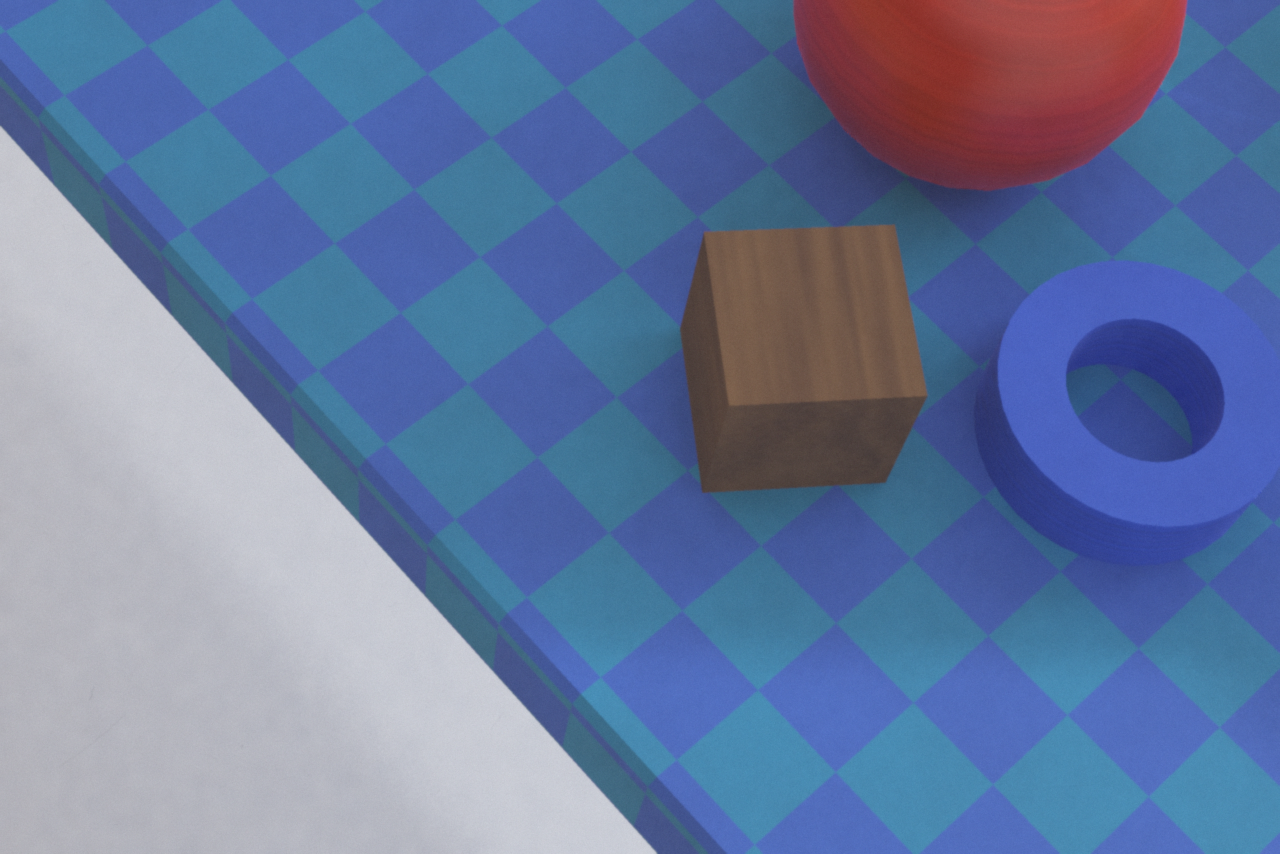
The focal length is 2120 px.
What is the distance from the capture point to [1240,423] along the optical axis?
415 millimetres

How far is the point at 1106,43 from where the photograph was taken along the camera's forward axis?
40.3 cm

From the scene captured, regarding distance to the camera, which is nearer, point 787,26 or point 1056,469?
point 1056,469

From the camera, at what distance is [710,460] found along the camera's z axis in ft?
1.331

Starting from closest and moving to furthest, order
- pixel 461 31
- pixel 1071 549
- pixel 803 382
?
pixel 803 382 < pixel 1071 549 < pixel 461 31

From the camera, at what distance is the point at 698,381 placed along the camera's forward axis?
415mm

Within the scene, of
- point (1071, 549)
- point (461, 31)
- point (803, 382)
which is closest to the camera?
point (803, 382)

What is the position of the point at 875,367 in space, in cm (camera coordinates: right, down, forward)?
(4.3, -1.1, 39.1)

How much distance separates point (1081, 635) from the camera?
0.412 m

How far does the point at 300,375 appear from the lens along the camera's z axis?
0.419m

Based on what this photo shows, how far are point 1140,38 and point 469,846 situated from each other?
2.738 feet

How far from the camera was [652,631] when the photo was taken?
403mm

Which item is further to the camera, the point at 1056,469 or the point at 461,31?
the point at 461,31

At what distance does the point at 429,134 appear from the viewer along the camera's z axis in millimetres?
449

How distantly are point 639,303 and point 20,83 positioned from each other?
138 mm

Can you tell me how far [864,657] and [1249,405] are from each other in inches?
3.62

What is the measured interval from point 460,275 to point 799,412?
0.277ft

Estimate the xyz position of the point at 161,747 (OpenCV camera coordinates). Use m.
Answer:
(-0.264, 0.177, 1.168)

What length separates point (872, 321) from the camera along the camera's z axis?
1.297 ft

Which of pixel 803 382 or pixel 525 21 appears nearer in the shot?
pixel 803 382

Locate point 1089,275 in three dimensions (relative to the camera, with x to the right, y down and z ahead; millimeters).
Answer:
(91, -31, 427)

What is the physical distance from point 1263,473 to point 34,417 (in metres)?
0.966

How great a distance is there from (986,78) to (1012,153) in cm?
2.0
